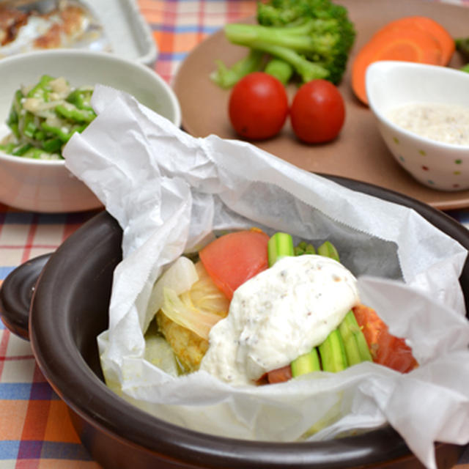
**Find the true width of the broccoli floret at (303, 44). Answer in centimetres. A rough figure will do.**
5 centimetres

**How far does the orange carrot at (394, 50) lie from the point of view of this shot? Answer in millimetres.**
652 millimetres

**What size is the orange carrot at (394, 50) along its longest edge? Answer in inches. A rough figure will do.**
2 inches

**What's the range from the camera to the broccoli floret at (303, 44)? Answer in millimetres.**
654 millimetres

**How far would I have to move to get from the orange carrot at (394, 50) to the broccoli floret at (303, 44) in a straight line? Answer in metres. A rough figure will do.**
0.06 metres

